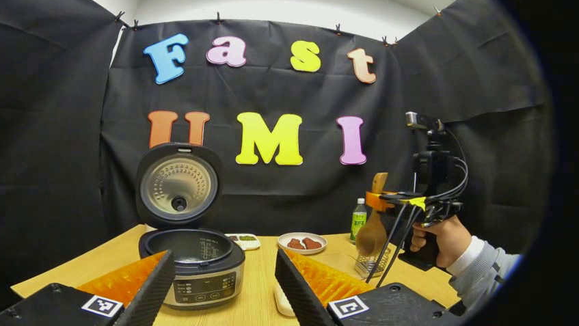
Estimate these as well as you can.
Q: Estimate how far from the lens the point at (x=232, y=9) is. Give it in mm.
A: 1161 millimeters
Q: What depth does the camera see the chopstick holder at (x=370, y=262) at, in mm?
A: 566 millimeters
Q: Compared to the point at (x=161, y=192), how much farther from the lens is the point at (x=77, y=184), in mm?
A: 197 millimeters
